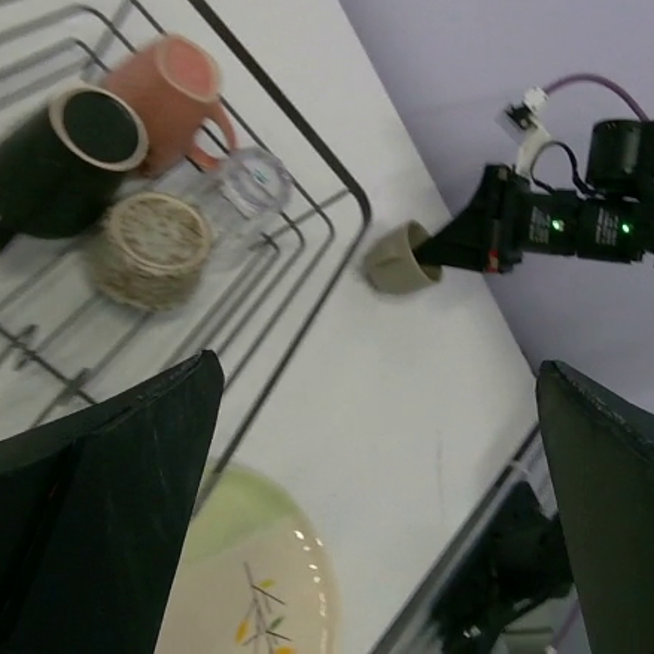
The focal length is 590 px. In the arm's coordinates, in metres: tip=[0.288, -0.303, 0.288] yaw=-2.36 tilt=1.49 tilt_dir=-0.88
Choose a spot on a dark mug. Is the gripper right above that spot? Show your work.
Dark mug: pixel (52, 176)
Where the gripper would land: (29, 520)
Gap right in the picture ≈ -0.064 m (measured parallel to the ground, though from here the point appears right of the landing spot)
Gap up in the picture ≈ 0.151 m
Picture right, in the arm's axes = (cos(yaw), sin(yaw)) = (cos(-2.36), sin(-2.36)) = (-0.710, -0.704)
Picture up, in the arm's axes = (-sin(yaw), cos(yaw)) = (0.704, -0.710)
Move = gap right · picture right + gap up · picture up = -0.064 · (-0.710, -0.704) + 0.151 · (0.704, -0.710) = (0.152, -0.062) m
Target = tip + move = (0.288, -0.303) + (0.152, -0.062) = (0.440, -0.365) m
Length of the move = √(0.152² + (-0.062)²) = 0.164 m
Lined up (within 0.02 m)? 0.164 ≥ 0.02, so no
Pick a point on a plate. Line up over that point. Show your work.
Plate: pixel (255, 583)
Where the gripper would land: (29, 520)
Gap right in the picture ≈ 0.146 m
Gap up in the picture ≈ -0.016 m
Picture right, in the arm's axes = (cos(yaw), sin(yaw)) = (cos(-2.36), sin(-2.36)) = (-0.710, -0.704)
Picture up, in the arm's axes = (-sin(yaw), cos(yaw)) = (0.704, -0.710)
Move = gap right · picture right + gap up · picture up = 0.146 · (-0.710, -0.704) + (-0.016) · (0.704, -0.710) = (-0.115, -0.091) m
Target = tip + move = (0.288, -0.303) + (-0.115, -0.091) = (0.173, -0.394) m
Length of the move = √((-0.115)² + (-0.091)²) = 0.147 m
Lined up before the move (within 0.02 m)? 0.147 ≥ 0.02, so no
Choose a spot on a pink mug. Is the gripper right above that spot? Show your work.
Pink mug: pixel (169, 81)
Where the gripper would land: (29, 520)
Gap right in the picture ≈ -0.033 m (measured parallel to the ground, though from here the point appears right of the landing spot)
Gap up in the picture ≈ 0.230 m
Picture right, in the arm's axes = (cos(yaw), sin(yaw)) = (cos(-2.36), sin(-2.36)) = (-0.710, -0.704)
Picture up, in the arm's axes = (-sin(yaw), cos(yaw)) = (0.704, -0.710)
Move = gap right · picture right + gap up · picture up = -0.033 · (-0.710, -0.704) + 0.230 · (0.704, -0.710) = (0.185, -0.140) m
Target = tip + move = (0.288, -0.303) + (0.185, -0.140) = (0.473, -0.443) m
Length of the move = √(0.185² + (-0.140)²) = 0.232 m
Lined up (within 0.02 m)? 0.232 ≥ 0.02, so no
